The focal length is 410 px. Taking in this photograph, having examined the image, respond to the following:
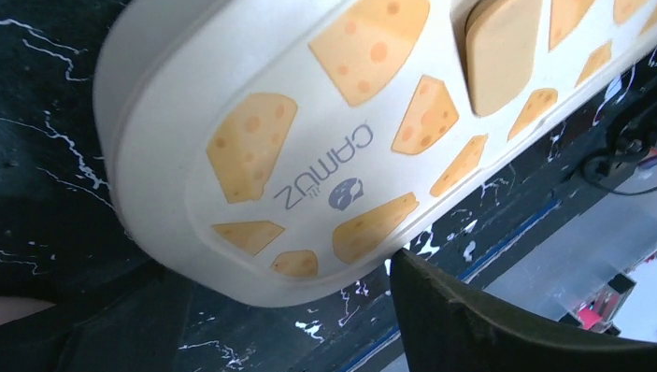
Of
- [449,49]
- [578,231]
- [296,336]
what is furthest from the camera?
[578,231]

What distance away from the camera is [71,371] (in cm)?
6.5

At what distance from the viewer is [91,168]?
11.8cm

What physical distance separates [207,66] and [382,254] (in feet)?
0.299

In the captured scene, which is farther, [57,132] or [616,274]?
[616,274]

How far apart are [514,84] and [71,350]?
0.399 feet

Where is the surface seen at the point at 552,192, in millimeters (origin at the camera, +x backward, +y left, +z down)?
(-326, -173, 5)

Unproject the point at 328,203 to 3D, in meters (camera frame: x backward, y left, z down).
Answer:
(-0.107, 0.000, 0.005)

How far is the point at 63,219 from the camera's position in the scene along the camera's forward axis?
12.2 centimetres

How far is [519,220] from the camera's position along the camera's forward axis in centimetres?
32.4

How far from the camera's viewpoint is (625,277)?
690 mm

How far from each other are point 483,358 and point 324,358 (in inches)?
9.33

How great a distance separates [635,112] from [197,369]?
0.336m

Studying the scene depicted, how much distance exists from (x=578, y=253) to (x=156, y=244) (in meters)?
0.513

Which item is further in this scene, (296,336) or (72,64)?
(296,336)

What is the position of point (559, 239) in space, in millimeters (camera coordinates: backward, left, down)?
(-406, -223, 53)

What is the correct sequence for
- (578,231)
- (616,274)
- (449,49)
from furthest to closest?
(616,274) → (578,231) → (449,49)

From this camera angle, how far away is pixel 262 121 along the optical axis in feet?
0.268

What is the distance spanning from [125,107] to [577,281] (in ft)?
2.096

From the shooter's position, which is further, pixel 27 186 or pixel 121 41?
pixel 27 186

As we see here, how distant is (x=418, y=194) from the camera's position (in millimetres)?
127

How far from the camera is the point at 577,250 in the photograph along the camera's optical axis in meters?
0.469

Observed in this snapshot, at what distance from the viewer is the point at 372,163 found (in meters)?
0.106
